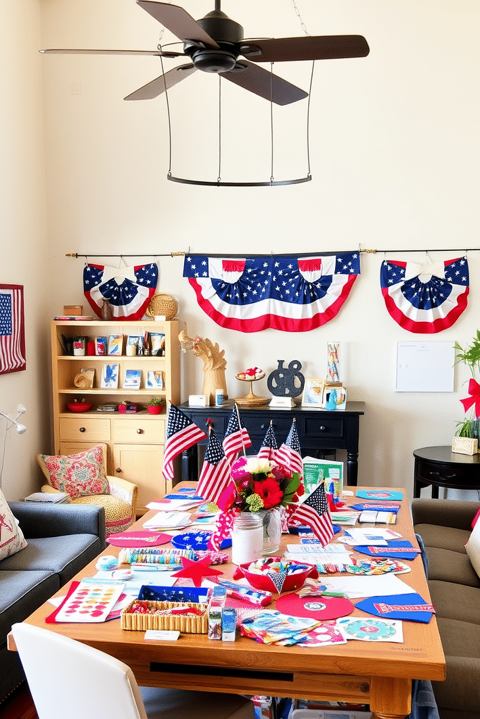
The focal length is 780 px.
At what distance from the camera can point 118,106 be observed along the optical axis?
18.0ft

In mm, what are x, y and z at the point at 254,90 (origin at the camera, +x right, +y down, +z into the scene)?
(58, -1068, 3174)

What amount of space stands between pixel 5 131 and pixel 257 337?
2.08 meters

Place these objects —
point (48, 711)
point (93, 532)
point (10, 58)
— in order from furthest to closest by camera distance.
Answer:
1. point (10, 58)
2. point (93, 532)
3. point (48, 711)

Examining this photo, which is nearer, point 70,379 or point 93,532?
point 93,532

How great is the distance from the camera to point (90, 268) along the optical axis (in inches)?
218

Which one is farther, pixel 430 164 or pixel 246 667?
pixel 430 164

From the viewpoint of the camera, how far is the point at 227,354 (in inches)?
215

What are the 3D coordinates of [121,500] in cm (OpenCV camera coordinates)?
(-76, 91, 494)

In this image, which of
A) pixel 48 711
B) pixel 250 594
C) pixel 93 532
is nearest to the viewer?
pixel 48 711

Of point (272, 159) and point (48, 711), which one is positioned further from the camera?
point (272, 159)

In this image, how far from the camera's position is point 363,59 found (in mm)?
5182

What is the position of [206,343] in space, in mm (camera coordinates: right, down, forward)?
(-223, -102, 5254)

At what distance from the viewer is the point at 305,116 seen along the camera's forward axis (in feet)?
17.4

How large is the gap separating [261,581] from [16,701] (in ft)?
4.94

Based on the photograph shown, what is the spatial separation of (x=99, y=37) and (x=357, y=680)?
4.78m

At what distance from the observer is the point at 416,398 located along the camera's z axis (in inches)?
206

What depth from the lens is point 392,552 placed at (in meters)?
2.71

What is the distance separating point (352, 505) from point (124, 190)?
3.13 m

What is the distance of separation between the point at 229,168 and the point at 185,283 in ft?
2.75

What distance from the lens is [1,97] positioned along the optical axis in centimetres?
491

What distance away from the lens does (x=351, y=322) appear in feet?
17.4

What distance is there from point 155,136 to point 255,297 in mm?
1304
